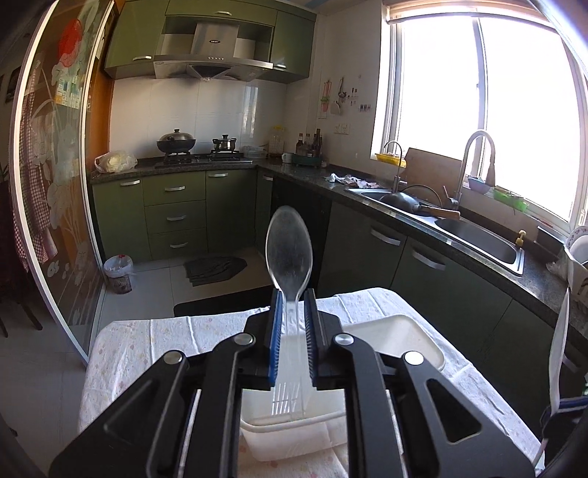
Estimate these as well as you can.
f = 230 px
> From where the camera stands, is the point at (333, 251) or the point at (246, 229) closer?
The point at (333, 251).
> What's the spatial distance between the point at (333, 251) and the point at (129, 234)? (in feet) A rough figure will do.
Roughly 5 feet.
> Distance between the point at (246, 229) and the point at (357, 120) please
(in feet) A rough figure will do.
Roughly 4 feet.
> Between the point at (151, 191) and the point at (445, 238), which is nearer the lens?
The point at (445, 238).
